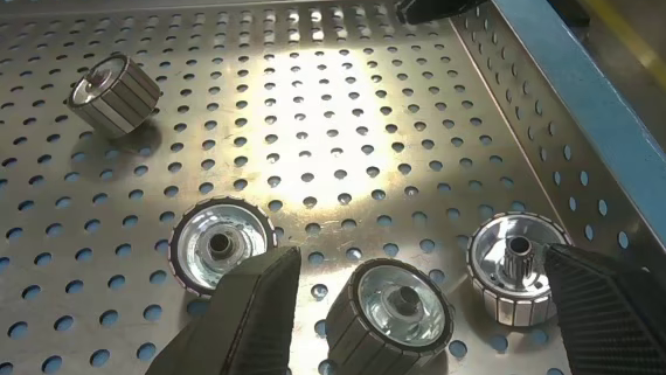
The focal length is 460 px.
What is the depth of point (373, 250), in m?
0.180
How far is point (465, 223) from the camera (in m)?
0.190
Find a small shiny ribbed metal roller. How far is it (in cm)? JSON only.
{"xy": [115, 96], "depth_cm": 20.4}
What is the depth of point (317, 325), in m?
0.161
